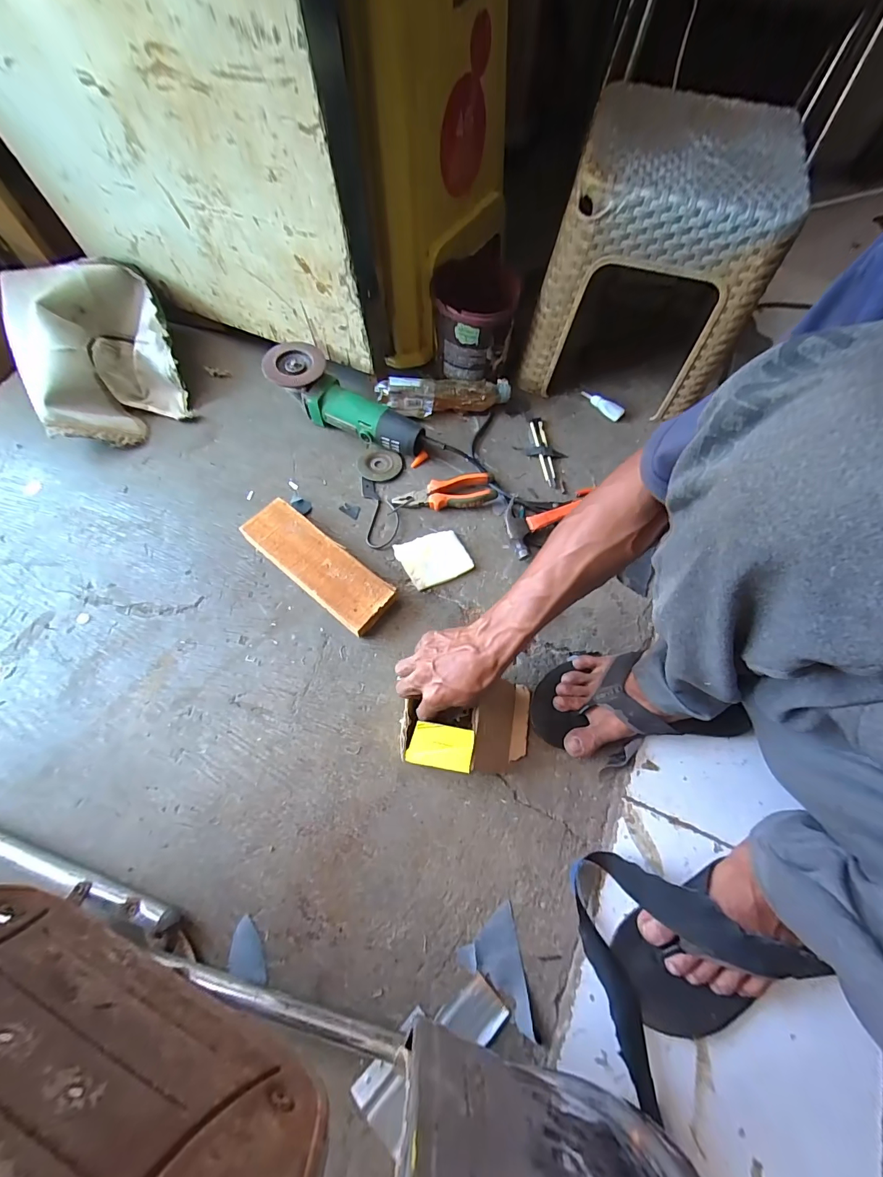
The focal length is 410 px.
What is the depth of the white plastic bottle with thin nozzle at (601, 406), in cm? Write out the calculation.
Edge pixels: (581, 391), (623, 418)
Actual span parallel to the image plane ≈ 8.9 cm
Span in the image = √((623 − 581)² + (418 − 391)²) = 50 px
Distance = focal length × actual span / span in the image = 410 × 8.9 / 50 = 73.0 cm
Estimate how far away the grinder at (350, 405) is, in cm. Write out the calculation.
Edge pixels: (268, 350), (414, 458)
Actual span parallel to the image plane ≈ 30.1 cm
Span in the image = √((414 − 268)² + (458 − 350)²) = 182 px
Distance = focal length × actual span / span in the image = 410 × 30.1 / 182 = 67.8 cm
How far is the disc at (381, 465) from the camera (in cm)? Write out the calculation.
Edge pixels: (358, 465), (403, 465)
Actual span parallel to the image plane ≈ 7.6 cm
Span in the image = 403 − 358 = 45 px
Distance = focal length × actual span / span in the image = 410 × 7.6 / 45 = 69.2 cm
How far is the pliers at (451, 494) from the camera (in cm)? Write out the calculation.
Edge pixels: (390, 503), (496, 486)
Actual span parallel to the image plane ≈ 17.0 cm
Span in the image = √((496 − 390)² + (503 − 486)²) = 107 px
Distance = focal length × actual span / span in the image = 410 × 17.0 / 107 = 65.1 cm
